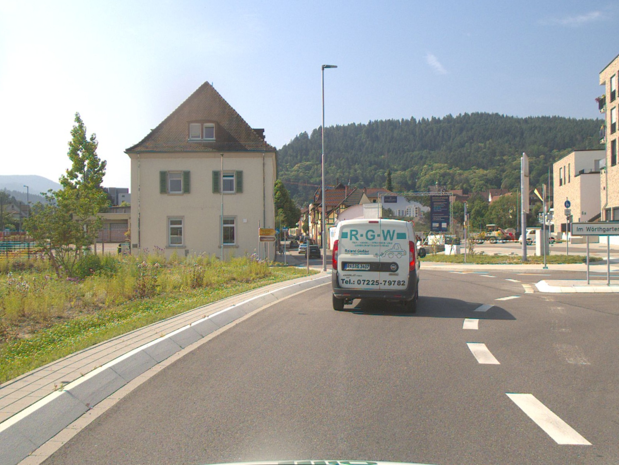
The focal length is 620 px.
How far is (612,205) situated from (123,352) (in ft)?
217

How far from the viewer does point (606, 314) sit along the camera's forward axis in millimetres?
13016

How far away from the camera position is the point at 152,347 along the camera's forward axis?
7675 mm

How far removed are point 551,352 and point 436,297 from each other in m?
7.56

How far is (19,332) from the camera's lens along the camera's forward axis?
1010 cm

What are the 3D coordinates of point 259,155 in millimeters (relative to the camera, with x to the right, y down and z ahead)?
(-4010, -5838, 50077)

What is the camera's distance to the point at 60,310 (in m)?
11.6

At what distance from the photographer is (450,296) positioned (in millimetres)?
16590

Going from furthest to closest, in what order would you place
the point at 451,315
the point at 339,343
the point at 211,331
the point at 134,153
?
the point at 134,153 → the point at 451,315 → the point at 211,331 → the point at 339,343

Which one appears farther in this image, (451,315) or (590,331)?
(451,315)

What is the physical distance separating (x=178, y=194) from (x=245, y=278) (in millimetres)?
29377

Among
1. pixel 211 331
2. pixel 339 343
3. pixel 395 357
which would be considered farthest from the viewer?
pixel 211 331

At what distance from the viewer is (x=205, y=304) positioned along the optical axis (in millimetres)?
12740

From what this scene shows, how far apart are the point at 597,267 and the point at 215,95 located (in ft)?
112

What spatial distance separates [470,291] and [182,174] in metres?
35.2

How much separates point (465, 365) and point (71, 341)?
217 inches

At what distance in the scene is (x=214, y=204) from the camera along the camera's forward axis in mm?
49963

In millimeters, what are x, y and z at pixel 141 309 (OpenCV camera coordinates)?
(-3523, 1532, 13000)

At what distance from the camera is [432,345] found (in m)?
8.91

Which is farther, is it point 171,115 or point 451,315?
point 171,115

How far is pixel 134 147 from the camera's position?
1952 inches

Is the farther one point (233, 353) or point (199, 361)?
point (233, 353)

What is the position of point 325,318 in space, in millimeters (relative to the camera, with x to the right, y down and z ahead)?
(288, 1524, 11610)
